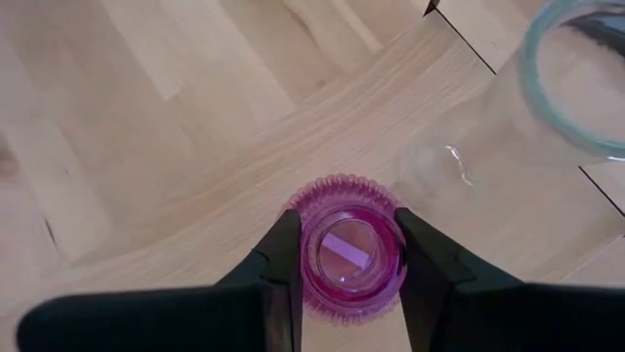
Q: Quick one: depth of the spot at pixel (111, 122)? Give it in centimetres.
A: 28
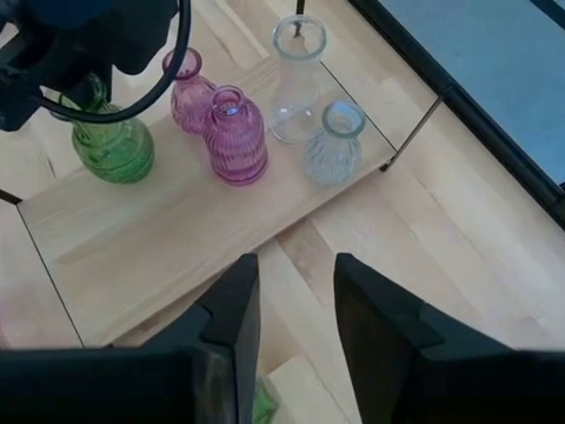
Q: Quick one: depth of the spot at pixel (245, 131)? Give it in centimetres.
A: 35
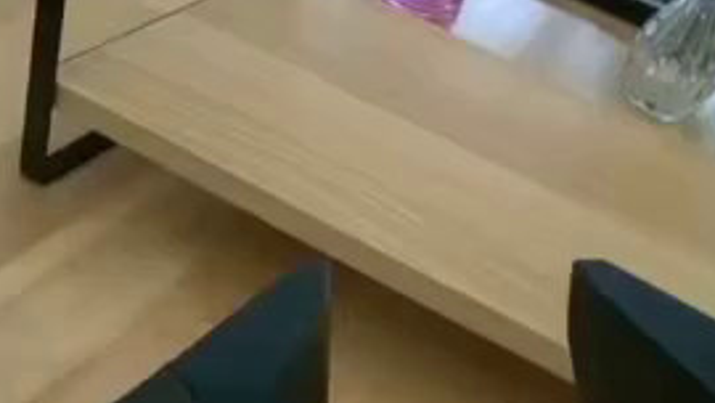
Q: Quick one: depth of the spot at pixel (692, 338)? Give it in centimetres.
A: 8
